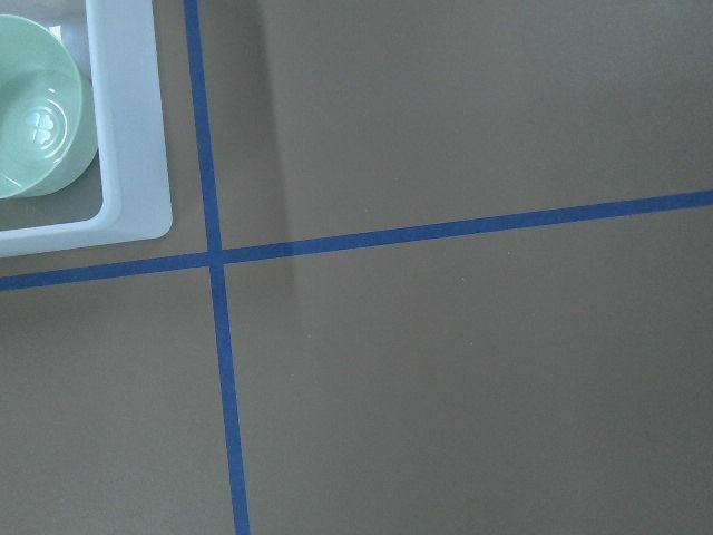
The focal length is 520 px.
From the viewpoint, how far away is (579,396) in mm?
348

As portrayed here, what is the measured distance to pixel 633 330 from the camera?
34.9cm

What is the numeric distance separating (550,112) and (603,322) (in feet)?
0.488

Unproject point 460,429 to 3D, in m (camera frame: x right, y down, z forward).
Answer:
(0.070, 0.107, 0.350)

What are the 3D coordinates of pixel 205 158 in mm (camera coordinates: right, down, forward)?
(-107, -79, 366)

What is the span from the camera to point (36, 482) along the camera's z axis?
35.8cm

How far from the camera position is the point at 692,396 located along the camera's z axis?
34.5cm

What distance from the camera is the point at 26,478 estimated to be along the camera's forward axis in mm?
359

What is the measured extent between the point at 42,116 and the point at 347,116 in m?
0.219

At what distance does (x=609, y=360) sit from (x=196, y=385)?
0.282 meters

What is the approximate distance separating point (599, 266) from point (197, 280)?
27.6 cm

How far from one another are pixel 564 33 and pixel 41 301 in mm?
412

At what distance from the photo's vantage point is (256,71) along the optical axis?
368 mm

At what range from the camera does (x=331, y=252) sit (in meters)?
0.359

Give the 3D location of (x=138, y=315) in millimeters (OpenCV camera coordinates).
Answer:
(-152, 32, 362)

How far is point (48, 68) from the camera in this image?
1.224 feet

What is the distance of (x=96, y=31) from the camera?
0.268 m

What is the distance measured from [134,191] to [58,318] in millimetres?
134
